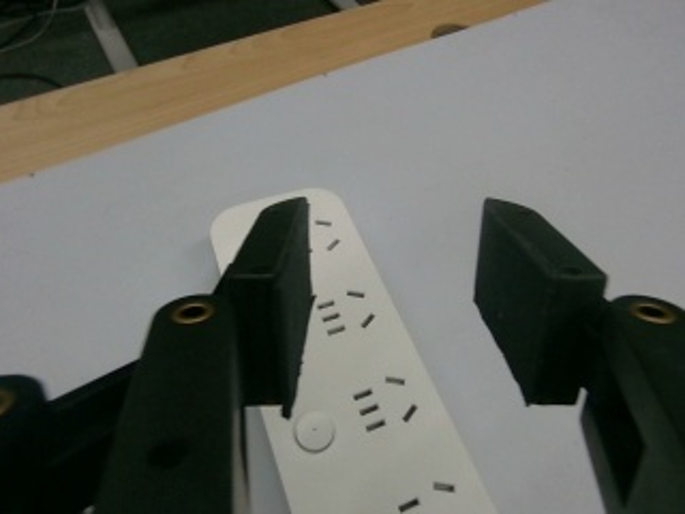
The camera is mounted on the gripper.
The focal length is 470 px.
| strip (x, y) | column 360, row 395 |
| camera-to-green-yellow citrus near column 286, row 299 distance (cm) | Not found |
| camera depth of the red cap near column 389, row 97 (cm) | Not in this picture |
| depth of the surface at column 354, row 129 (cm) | 31.4 |
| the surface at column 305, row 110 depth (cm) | 32.1 |
